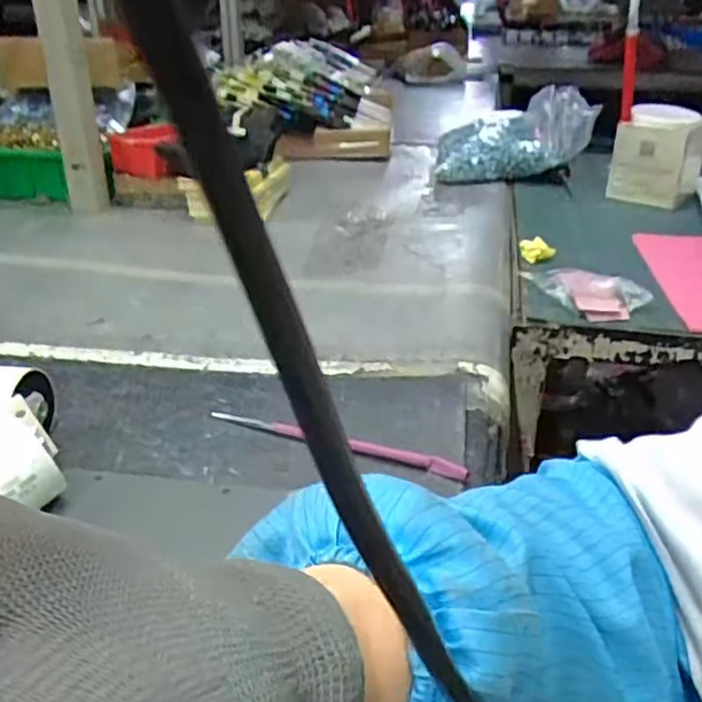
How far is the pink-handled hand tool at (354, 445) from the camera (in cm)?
51.6
